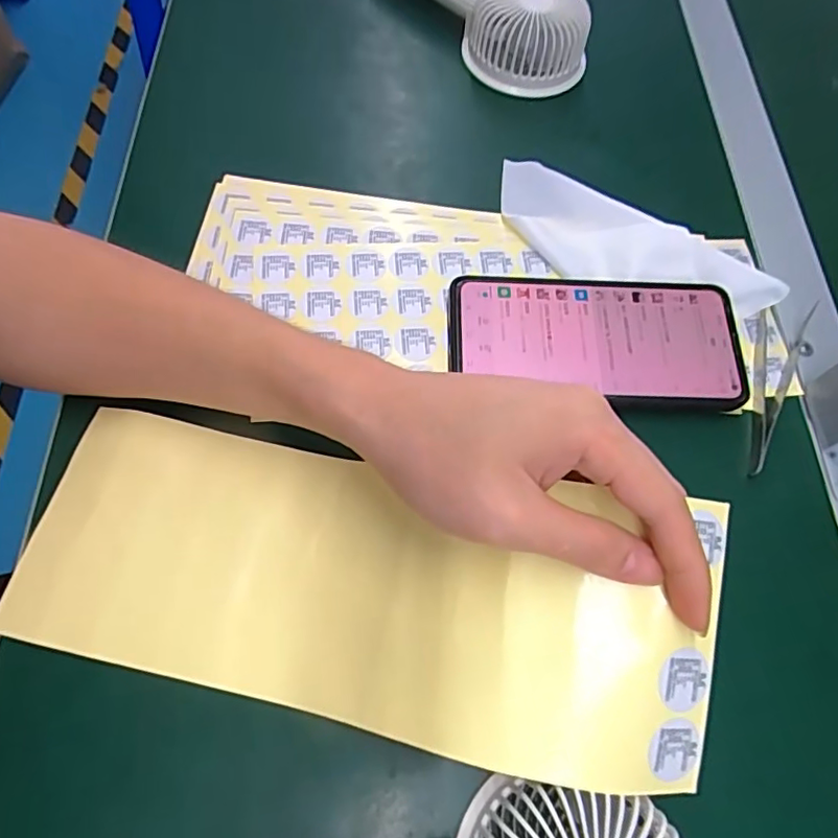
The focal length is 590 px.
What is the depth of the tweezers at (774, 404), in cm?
33.2
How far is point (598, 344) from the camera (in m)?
0.322
